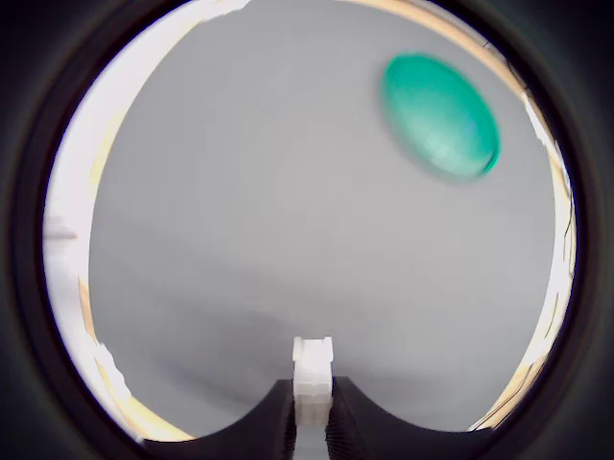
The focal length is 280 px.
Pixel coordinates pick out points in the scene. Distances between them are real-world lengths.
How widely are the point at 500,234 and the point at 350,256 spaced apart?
0.096 m

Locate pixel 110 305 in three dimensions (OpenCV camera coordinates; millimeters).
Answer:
(-143, 49, 126)

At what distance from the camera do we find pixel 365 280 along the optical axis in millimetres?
121

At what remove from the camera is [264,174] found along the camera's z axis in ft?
0.397

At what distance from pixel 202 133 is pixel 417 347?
0.160 meters

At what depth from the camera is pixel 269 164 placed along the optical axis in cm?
12.1

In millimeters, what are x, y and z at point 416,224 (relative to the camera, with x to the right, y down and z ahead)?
(50, -6, 119)

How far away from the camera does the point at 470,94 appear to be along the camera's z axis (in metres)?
0.111

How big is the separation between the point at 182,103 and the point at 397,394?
0.704 ft

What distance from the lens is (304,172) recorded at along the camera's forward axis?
120mm

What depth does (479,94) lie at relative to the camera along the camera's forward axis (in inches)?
4.24

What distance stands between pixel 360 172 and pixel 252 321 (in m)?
0.086

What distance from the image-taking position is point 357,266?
4.76 inches

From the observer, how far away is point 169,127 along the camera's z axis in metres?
0.123

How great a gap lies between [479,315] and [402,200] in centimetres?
8.5

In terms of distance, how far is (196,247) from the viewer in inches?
4.85

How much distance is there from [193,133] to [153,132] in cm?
3.4

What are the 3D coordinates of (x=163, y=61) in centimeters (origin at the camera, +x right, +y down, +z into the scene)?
(-12.1, -14.6, 12.3)
